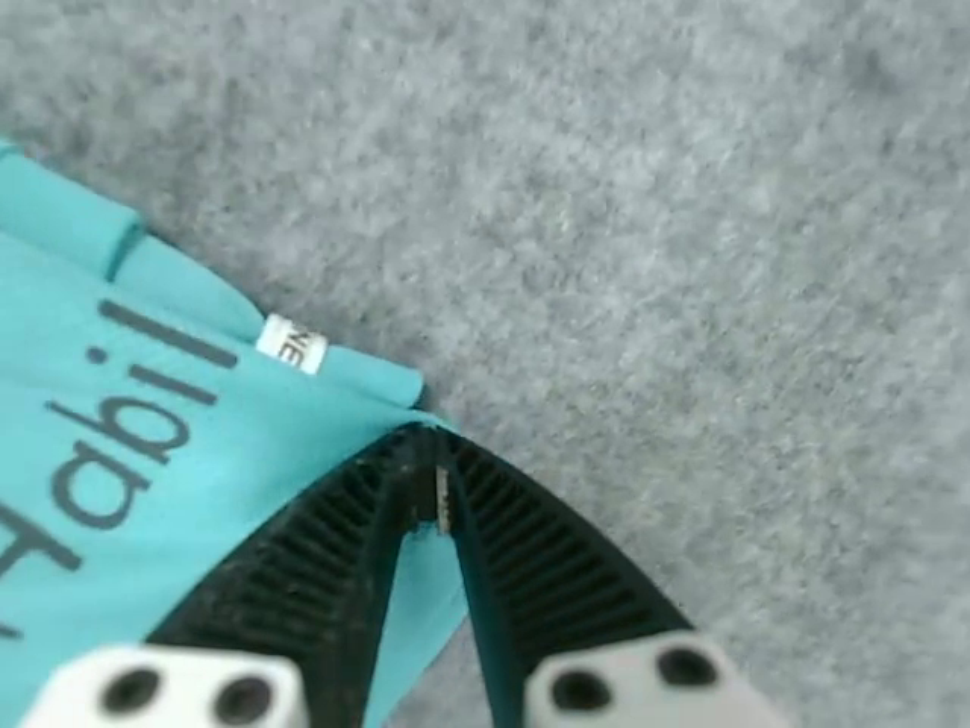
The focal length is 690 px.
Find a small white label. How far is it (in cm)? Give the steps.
Pixel: (291, 343)
Edge pixels: (262, 330), (323, 358)
Span in pixels = √((323 − 262)² + (358 − 330)²) = 67 px
Real span ≈ 1.1 cm
Depth = focal length × real span / span in pixels = 690 × 1.1 / 67 = 11.3 cm
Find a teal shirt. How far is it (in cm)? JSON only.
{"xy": [138, 457], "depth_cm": 11.9}
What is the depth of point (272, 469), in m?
0.12
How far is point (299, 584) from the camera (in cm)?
9.0
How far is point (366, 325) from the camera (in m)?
0.12
